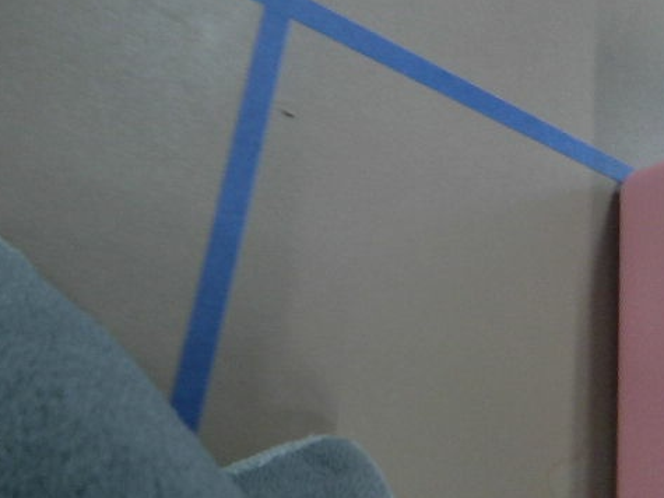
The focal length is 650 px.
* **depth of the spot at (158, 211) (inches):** 7.5
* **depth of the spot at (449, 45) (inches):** 10.1
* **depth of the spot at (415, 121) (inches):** 9.6
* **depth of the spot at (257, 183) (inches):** 8.1
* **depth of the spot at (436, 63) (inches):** 9.9
